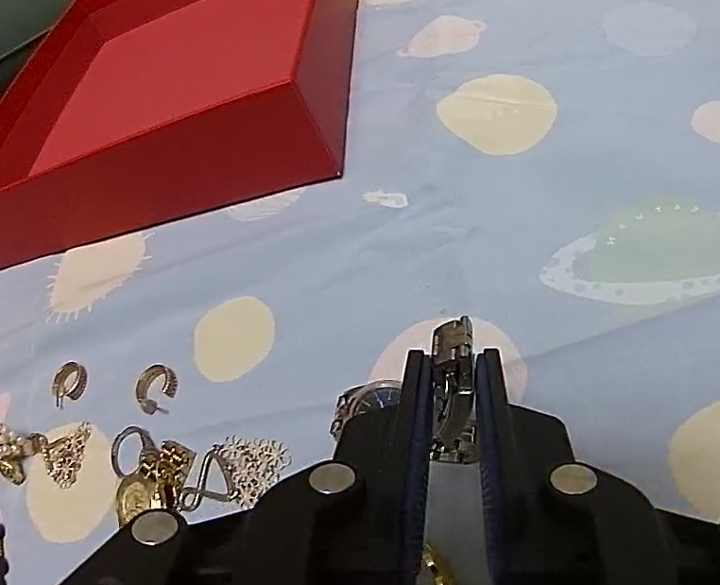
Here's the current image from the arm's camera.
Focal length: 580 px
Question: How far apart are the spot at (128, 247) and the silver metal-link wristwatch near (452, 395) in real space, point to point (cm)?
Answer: 19.2cm

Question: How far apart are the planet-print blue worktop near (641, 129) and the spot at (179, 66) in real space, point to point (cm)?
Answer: 28.6cm

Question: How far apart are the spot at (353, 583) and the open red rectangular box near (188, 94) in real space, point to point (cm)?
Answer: 30.9cm

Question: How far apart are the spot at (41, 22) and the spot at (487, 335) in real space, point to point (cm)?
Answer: 106.1cm

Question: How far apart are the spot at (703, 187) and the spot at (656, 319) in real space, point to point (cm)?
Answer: 5.3cm

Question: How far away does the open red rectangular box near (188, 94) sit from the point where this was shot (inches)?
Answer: 12.6in

